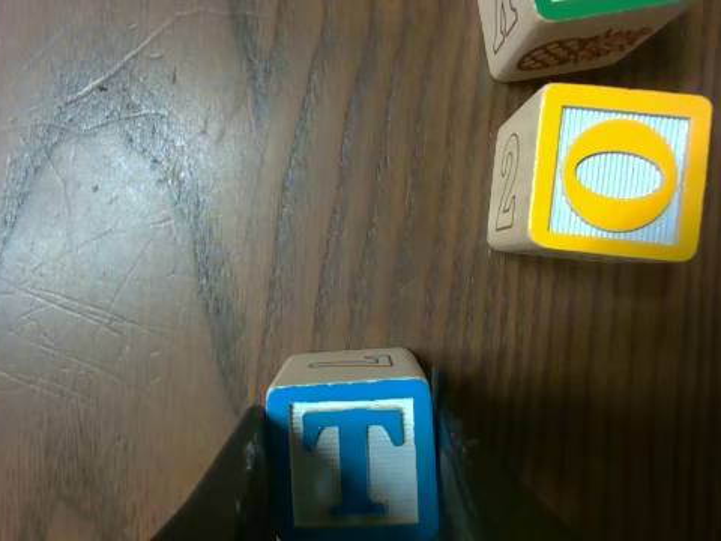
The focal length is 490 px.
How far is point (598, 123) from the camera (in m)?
0.085
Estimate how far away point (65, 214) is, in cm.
12.2
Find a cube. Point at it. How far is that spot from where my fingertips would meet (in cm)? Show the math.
Where the fingertips would meet: at (336, 447), depth ≈ 9.5 cm
Cube: at (601, 148), depth ≈ 8.5 cm
Ahead = object depth − fingertip depth = 8.5 − 9.5 = -1.0 cm
Right of the fingertips ≈ 4.7 cm
Down from the fingertips ≈ -5.6 cm
Straight-line distance = √(ahead² + right² + down²) = √((-1.0)² + 4.7² + (-5.6)²) = 7.4 cm
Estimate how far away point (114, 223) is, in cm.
12.1
